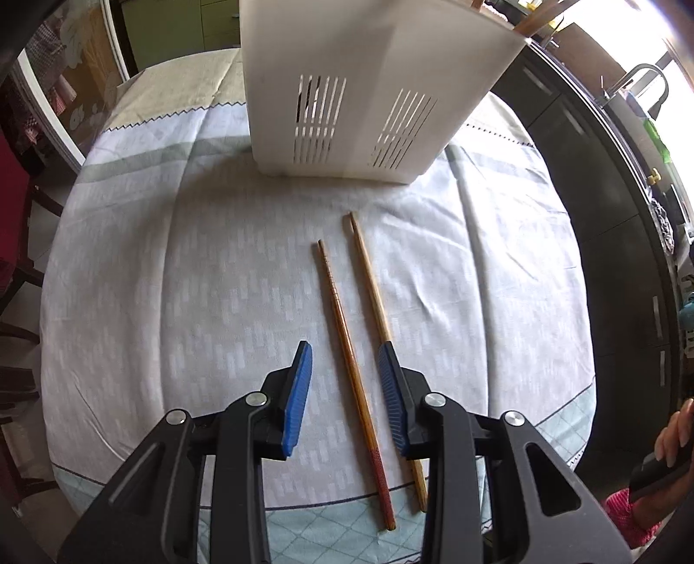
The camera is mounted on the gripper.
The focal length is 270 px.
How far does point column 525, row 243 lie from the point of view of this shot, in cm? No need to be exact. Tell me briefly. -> The range from the camera to point column 525, row 243 is 23 cm.
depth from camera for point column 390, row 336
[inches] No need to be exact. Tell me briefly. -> Along the camera's viewing axis, point column 390, row 336 is 7 in out.
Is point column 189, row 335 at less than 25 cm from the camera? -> Yes.
